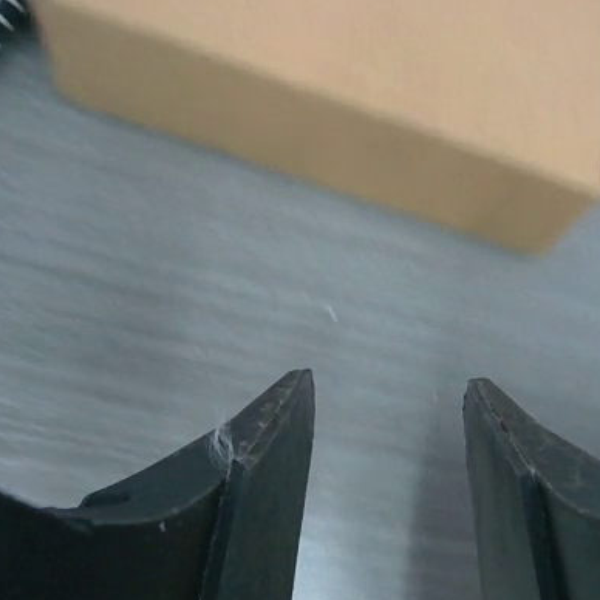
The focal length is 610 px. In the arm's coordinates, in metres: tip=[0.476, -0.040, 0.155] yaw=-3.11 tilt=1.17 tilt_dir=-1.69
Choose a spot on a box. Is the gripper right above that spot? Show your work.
Box: pixel (433, 78)
Spot straight below the gripper: (281, 422)
Error right in the image ≈ 0.049 m
Error up in the image ≈ 0.150 m
Image right, in the arm's axes = (cos(yaw), sin(yaw)) = (cos(-3.11), sin(-3.11)) = (-1.000, -0.032)
Image up, in the arm's axes = (-sin(yaw), cos(yaw)) = (0.032, -1.000)
Move = error right * image right + error up * image up = 0.049 * (-1.000, -0.032) + 0.150 * (0.032, -1.000) = (-0.044, -0.152) m
New position = tip + move = (0.476, -0.040) + (-0.044, -0.152) = (0.432, -0.192) m
Length of the move = sqrt((-0.044)^2 + (-0.152)^2) = 0.158 m
Lined up (within 0.02 m)? 0.158 >= 0.02, so no
